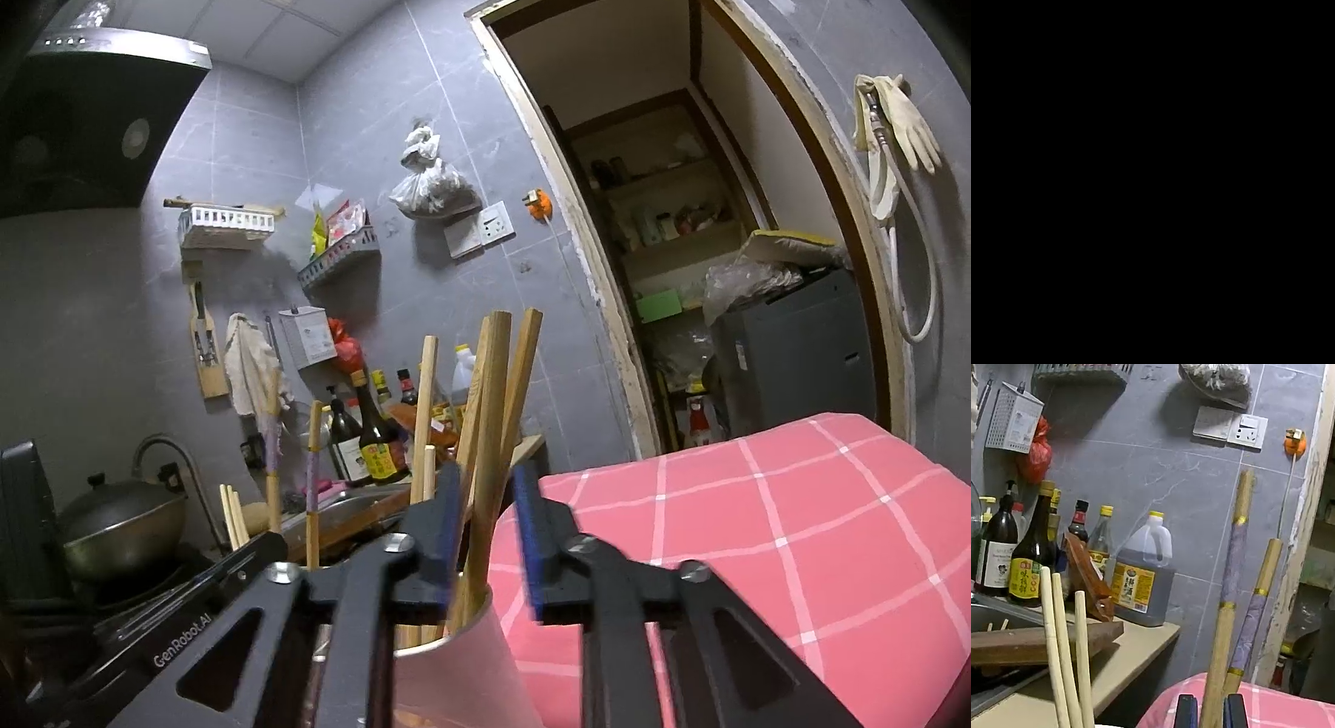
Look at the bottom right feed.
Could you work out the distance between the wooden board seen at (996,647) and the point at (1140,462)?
That's roughly 63.6 cm.
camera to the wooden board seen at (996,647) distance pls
Its depth is about 34.6 cm.
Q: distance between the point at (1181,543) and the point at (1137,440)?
About 29.6 cm apart.
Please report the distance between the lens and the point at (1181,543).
Roughly 84.3 cm.
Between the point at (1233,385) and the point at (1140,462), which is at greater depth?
Probably the point at (1140,462).
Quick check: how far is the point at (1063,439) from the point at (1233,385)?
47.2 cm or so.
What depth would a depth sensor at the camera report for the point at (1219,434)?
Depth: 82.8 cm.
